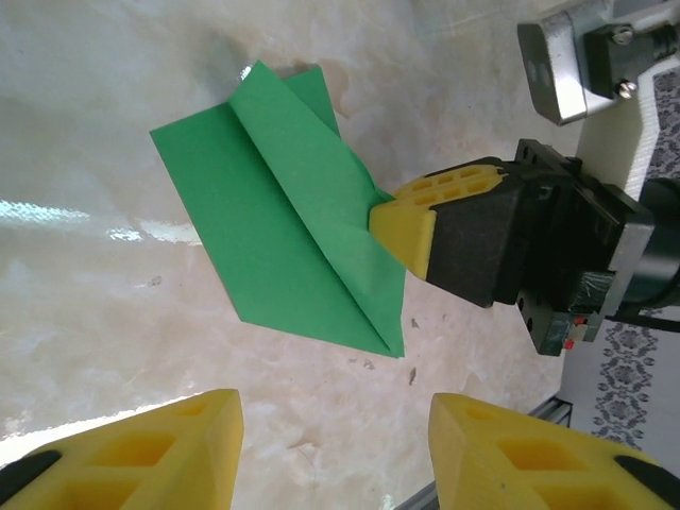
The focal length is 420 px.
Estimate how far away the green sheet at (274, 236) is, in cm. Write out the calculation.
Real size ≈ 8.1 cm
Edge pixels: (215, 265), (375, 187)
Size in the image = sqrt((375 - 215)^2 + (265 - 187)^2) = 178 px
Depth = focal length * real size / size in the image = 420 * 8.1 / 178 = 19.1 cm
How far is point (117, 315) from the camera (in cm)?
15.2
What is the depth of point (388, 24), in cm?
24.5
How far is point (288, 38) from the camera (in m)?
0.193
